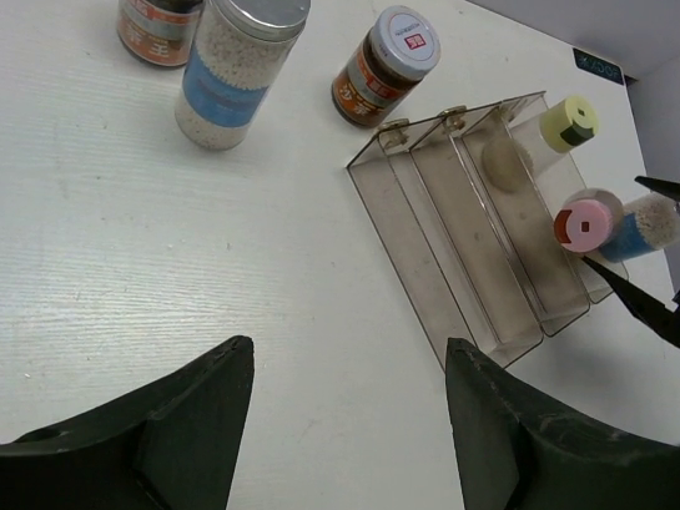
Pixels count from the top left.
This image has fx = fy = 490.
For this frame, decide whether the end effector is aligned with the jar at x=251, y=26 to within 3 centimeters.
no
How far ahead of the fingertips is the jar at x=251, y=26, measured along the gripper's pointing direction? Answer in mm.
about 213 millimeters
